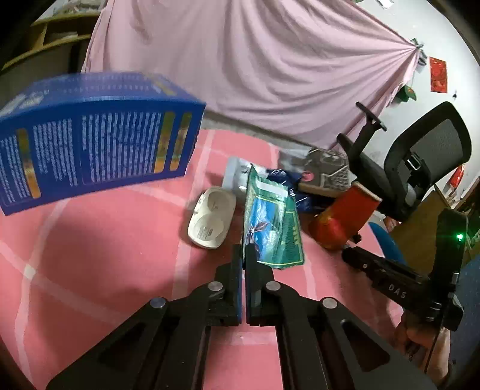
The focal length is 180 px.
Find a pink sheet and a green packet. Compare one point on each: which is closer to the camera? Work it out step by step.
Pink sheet: pixel (287, 67), depth ≈ 77.4 cm
Green packet: pixel (270, 220), depth ≈ 13.9 cm
Comparison: 13.9 < 77.4
Closer: green packet
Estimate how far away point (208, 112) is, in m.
1.015
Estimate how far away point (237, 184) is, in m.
0.171
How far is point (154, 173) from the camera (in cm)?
15.1
